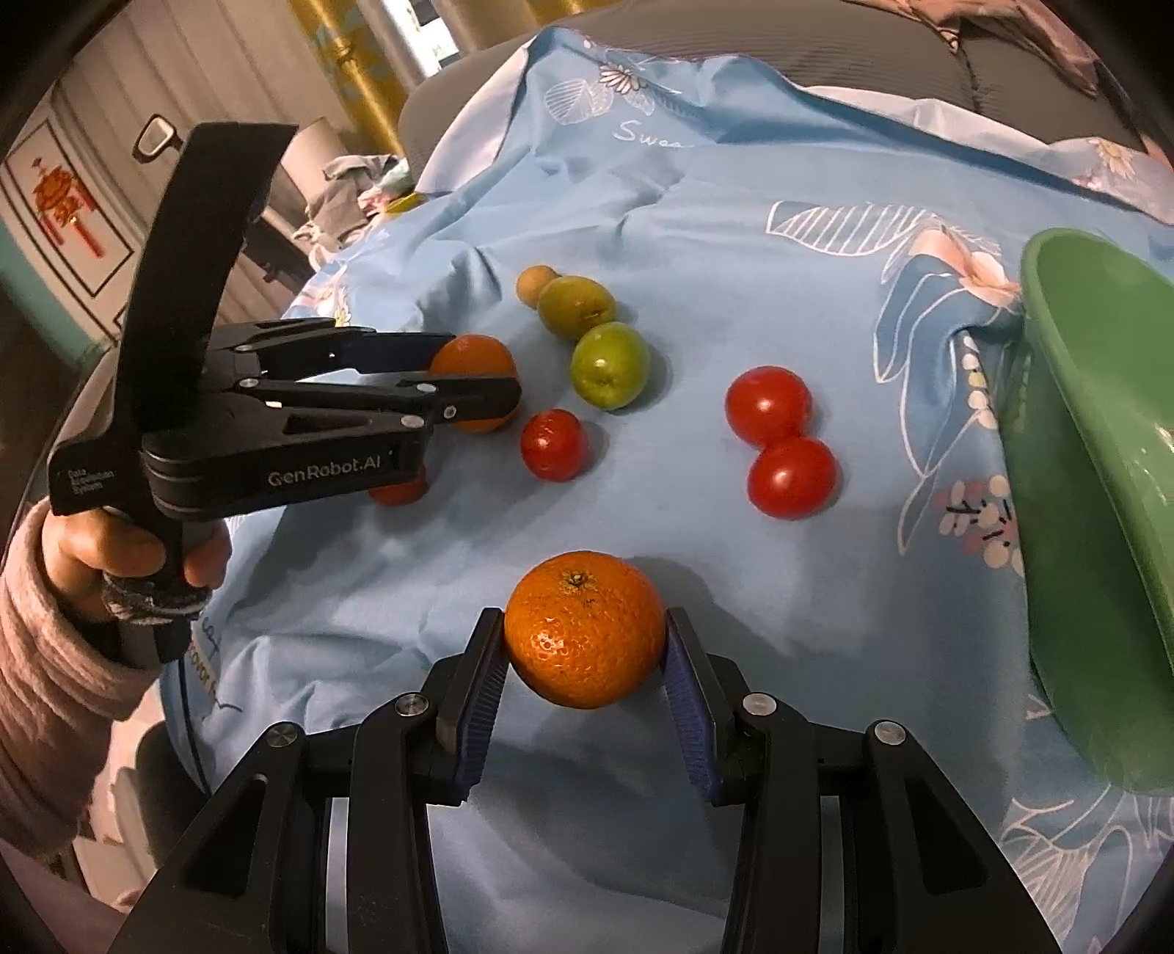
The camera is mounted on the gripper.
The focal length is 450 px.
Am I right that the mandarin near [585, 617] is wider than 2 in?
No.

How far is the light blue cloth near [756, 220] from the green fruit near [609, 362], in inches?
4.9 in.

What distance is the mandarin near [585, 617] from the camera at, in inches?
3.8 in.

